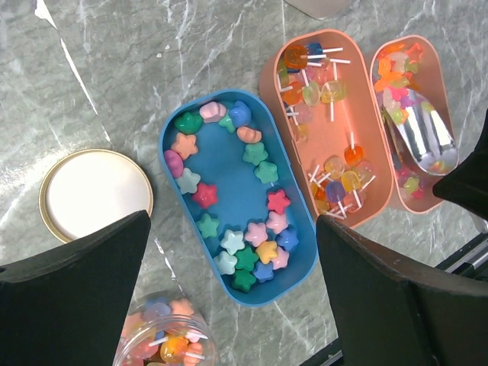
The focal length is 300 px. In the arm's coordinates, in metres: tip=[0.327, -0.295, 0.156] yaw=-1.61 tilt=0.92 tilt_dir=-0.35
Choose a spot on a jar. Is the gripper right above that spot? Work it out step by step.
Jar: pixel (165, 332)
Spot straight below the gripper: (183, 200)
Error right in the picture ≈ -0.019 m
Error up in the picture ≈ -0.107 m
Picture right, in the arm's axes = (cos(yaw), sin(yaw)) = (cos(-1.61), sin(-1.61)) = (-0.039, -0.999)
Picture up, in the arm's axes = (-sin(yaw), cos(yaw)) = (0.999, -0.039)
Move = error right · picture right + error up · picture up = -0.019 · (-0.039, -0.999) + (-0.107) · (0.999, -0.039) = (-0.106, 0.023) m
Target = tip + move = (0.327, -0.295) + (-0.106, 0.023) = (0.221, -0.272) m
Distance to move = √((-0.106)² + 0.023²) = 0.108 m
Lined up (within 0.02 m)? 0.108 ≥ 0.02, so no
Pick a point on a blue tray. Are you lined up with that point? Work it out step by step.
Blue tray: pixel (217, 162)
Spot straight below the gripper: (183, 200)
Error right in the picture ≈ 0.032 m
Error up in the picture ≈ 0.036 m
Picture right, in the arm's axes = (cos(yaw), sin(yaw)) = (cos(-1.61), sin(-1.61)) = (-0.039, -0.999)
Picture up, in the arm's axes = (-sin(yaw), cos(yaw)) = (0.999, -0.039)
Move = error right · picture right + error up · picture up = 0.032 · (-0.039, -0.999) + 0.036 · (0.999, -0.039) = (0.035, -0.033) m
Target = tip + move = (0.327, -0.295) + (0.035, -0.033) = (0.362, -0.328) m
Distance to move = √(0.035² + (-0.033)²) = 0.048 m
Lined up (within 0.02 m)? 0.048 ≥ 0.02, so no
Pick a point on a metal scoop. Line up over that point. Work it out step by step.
Metal scoop: pixel (424, 144)
Spot straight below the gripper: (183, 200)
Error right in the picture ≈ 0.249 m
Error up in the picture ≈ 0.061 m
Picture right, in the arm's axes = (cos(yaw), sin(yaw)) = (cos(-1.61), sin(-1.61)) = (-0.039, -0.999)
Picture up, in the arm's axes = (-sin(yaw), cos(yaw)) = (0.999, -0.039)
Move = error right · picture right + error up · picture up = 0.249 · (-0.039, -0.999) + 0.061 · (0.999, -0.039) = (0.051, -0.251) m
Target = tip + move = (0.327, -0.295) + (0.051, -0.251) = (0.378, -0.546) m
Distance to move = √(0.051² + (-0.251)²) = 0.256 m
Lined up before the move (within 0.02 m)? 0.256 ≥ 0.02, so no
